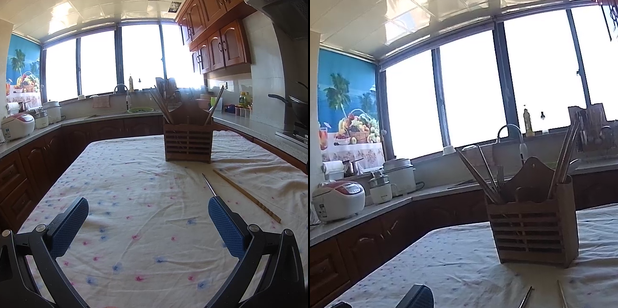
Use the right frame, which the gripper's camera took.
**Question:** Does the camera see the surface at 528,61 at a greater distance than the surface at 616,94? Yes or no?
**Answer:** yes

**Question:** Please determine how far apart the slatted wooden utensil holder at 533,228 and the surface at 464,98 are. (in m) Number only.
**Answer:** 2.17

**Question:** The surface at 558,255 is how far from the camera, in m? Number only.
**Answer:** 0.38

**Question:** depth from camera for the slatted wooden utensil holder at 533,228
(in m) Number only.
**Answer:** 0.41

**Question:** Estimate how far from the lens the surface at 604,43 is. (in m) Number only.
**Answer:** 1.95

**Question:** For this photo, is the surface at 464,98 or the surface at 440,204 closer to the camera?
**Answer:** surface at 440,204

**Question:** How far away from the viewer does the surface at 443,177 sit, in m? Number only.
**Answer:** 2.34

